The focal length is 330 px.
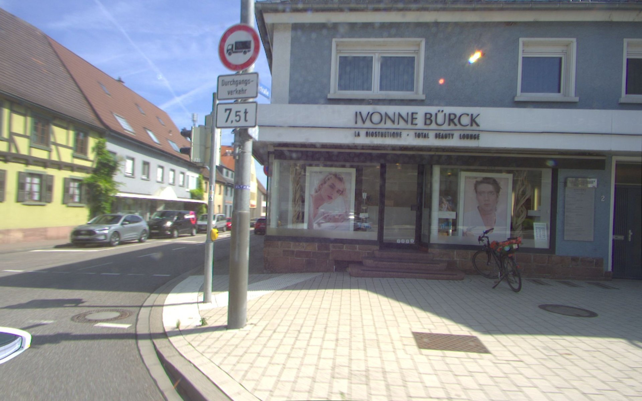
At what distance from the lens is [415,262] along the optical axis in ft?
25.1

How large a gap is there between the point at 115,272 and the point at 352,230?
20.9 feet

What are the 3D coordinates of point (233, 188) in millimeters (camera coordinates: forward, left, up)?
(46773, 12469, 2490)

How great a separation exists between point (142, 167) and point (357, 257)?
22335mm

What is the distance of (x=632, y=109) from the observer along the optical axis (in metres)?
7.55

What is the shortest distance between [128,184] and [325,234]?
19045mm

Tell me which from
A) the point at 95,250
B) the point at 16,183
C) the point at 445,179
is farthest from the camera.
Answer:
the point at 16,183

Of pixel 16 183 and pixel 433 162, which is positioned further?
pixel 16 183

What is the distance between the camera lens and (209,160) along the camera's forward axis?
627 centimetres

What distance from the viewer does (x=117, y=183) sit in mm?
21137

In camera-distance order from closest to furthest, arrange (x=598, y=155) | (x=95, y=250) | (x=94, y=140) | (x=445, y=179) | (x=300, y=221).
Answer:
(x=598, y=155), (x=300, y=221), (x=445, y=179), (x=95, y=250), (x=94, y=140)

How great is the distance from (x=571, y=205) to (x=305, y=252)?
253 inches

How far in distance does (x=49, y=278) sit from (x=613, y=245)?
13078 mm

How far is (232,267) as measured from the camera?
9.50 m

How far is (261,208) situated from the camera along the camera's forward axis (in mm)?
65583

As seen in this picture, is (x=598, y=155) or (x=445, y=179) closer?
(x=598, y=155)

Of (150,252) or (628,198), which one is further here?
(150,252)

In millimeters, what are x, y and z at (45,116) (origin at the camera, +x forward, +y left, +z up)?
(16279, 13691, 4290)

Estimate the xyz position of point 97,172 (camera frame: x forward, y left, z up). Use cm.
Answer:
(2008, 1370, 197)

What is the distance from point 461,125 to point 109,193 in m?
21.9

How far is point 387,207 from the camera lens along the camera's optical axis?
415 inches

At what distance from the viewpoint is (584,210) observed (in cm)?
767

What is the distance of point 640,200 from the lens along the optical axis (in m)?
7.69
